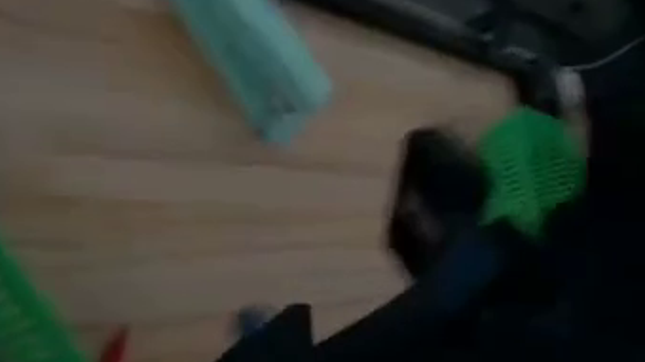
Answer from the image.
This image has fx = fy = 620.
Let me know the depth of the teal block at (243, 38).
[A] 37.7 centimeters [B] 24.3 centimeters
A
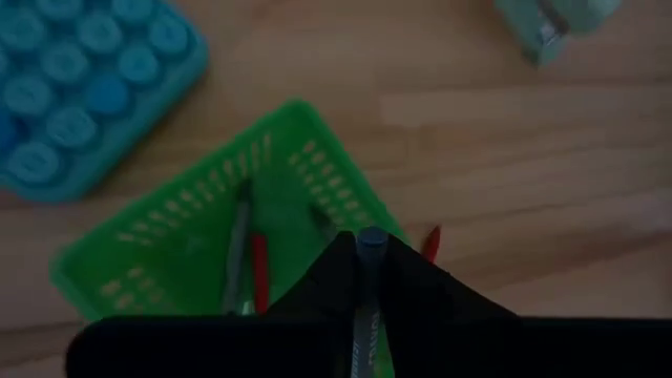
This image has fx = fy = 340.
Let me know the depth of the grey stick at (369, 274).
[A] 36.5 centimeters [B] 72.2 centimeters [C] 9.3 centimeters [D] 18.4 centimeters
C
